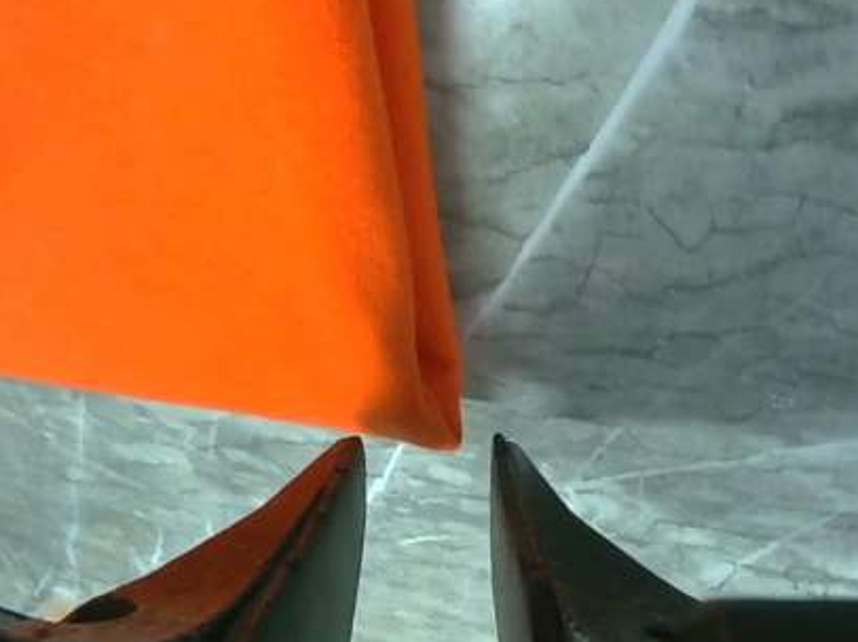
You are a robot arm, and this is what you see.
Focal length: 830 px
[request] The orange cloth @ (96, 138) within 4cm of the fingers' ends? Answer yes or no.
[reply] no
